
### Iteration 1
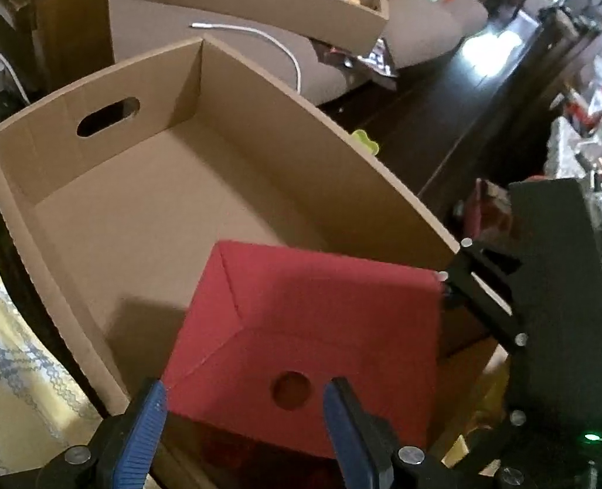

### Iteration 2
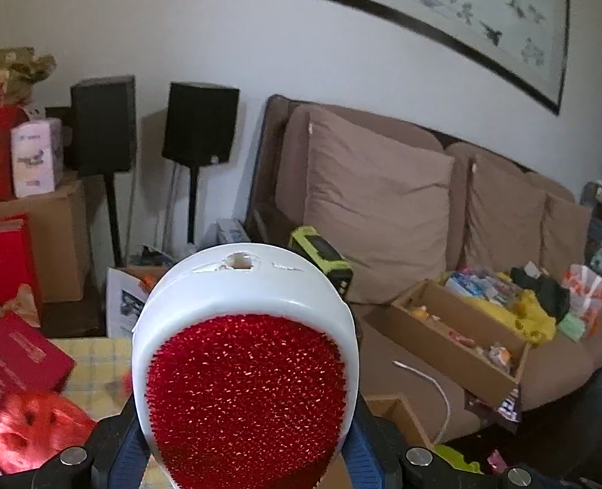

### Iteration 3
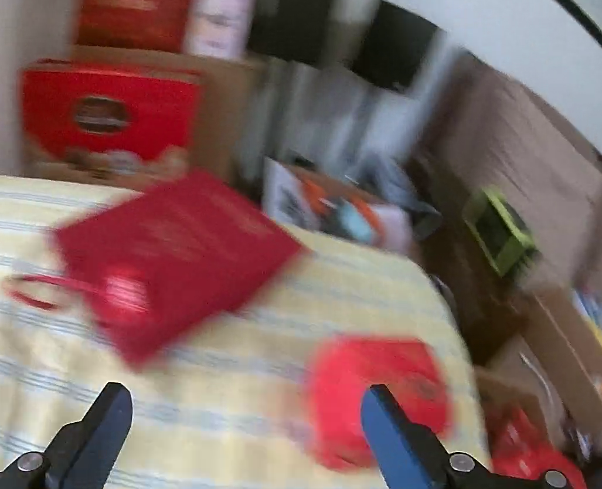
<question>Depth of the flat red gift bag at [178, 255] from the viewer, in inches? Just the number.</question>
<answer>9.9</answer>
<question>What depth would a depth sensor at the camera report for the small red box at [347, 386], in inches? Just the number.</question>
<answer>7.4</answer>
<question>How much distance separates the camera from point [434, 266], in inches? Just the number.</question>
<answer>27.2</answer>
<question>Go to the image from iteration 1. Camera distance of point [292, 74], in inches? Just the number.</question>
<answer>19.2</answer>
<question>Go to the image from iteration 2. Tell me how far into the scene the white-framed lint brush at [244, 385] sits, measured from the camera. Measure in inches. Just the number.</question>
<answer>3.0</answer>
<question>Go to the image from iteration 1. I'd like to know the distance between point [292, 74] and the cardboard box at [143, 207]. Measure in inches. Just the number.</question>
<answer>12.2</answer>
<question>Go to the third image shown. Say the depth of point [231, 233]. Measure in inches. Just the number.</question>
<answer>11.2</answer>
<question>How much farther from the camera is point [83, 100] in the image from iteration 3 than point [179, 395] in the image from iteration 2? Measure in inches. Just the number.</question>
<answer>16.1</answer>
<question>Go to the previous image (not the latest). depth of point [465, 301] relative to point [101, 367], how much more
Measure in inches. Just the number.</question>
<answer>21.6</answer>
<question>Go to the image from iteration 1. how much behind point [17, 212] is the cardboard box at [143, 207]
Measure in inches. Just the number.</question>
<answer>5.2</answer>
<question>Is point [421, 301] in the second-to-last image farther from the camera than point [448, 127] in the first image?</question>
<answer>No</answer>
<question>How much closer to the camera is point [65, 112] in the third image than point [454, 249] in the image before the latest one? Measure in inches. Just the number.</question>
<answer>27.2</answer>
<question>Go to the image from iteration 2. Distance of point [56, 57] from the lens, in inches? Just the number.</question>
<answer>27.8</answer>
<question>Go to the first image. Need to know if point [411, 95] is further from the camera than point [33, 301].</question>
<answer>Yes</answer>
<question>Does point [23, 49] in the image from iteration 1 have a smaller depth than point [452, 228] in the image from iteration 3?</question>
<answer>Yes</answer>
